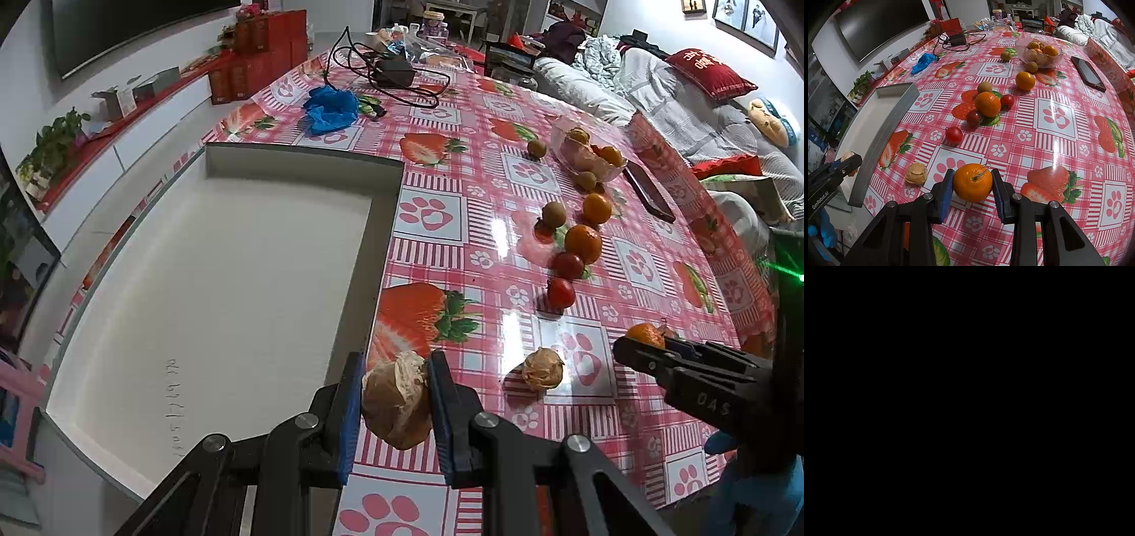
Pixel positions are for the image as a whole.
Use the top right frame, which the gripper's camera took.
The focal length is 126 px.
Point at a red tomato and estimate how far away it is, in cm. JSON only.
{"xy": [953, 134], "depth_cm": 16.2}
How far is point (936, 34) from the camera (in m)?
1.690
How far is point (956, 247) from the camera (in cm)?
10.3
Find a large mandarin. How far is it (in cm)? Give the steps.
Pixel: (988, 103)
Opposite edges: (977, 95), (998, 113)
Size in the image = sqrt((998 - 977)**2 + (113 - 95)**2) = 28 px
Physical size ~ 3.7 cm
Depth = focal length * physical size / size in the image = 126 * 3.7 / 28 = 16.7 cm
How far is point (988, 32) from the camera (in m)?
0.450
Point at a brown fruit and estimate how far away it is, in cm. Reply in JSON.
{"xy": [984, 87], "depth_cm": 19.4}
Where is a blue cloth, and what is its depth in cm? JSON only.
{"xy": [923, 62], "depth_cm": 35.5}
